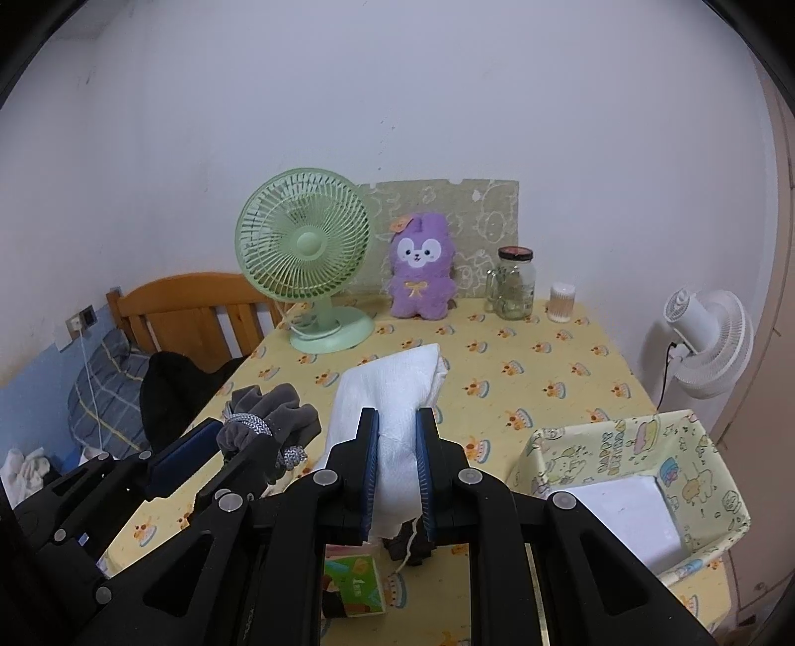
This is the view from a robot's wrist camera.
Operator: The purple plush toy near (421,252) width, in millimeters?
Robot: 121 mm
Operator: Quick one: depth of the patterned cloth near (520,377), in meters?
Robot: 0.431 m
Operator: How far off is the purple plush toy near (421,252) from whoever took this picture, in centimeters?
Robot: 58.8 cm
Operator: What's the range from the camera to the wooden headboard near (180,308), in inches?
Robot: 32.3 in
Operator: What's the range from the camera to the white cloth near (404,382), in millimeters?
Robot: 132 mm
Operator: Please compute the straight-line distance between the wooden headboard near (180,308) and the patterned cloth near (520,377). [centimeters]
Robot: 98.4 cm
